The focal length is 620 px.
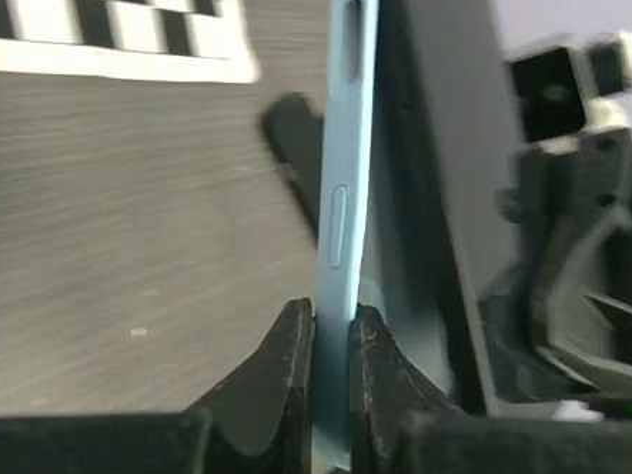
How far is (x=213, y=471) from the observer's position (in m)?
0.042

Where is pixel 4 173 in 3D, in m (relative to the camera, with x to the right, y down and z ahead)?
(-0.187, -0.038, 0.377)

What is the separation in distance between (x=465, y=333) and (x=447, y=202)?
0.039 m

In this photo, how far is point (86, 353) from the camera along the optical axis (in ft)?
1.321

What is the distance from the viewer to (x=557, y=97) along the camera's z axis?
266 millimetres

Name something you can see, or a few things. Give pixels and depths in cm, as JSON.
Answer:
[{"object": "case", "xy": [350, 39], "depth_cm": 12.5}, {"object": "phone", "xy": [432, 110], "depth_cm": 16.7}]

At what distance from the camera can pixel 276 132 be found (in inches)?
22.06

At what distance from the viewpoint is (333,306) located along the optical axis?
130mm

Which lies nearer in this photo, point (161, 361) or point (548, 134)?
point (548, 134)

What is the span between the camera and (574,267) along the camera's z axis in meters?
0.178

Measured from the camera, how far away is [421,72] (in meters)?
0.164

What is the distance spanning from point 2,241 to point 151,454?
1.241 ft

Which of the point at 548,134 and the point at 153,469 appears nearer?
the point at 153,469

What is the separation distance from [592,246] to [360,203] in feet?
0.340

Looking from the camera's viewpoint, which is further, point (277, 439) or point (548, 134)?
point (548, 134)

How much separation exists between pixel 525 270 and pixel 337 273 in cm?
8.3

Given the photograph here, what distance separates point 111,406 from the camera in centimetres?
41.1

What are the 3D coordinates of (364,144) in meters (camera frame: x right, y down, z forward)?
(0.010, -0.019, 0.125)
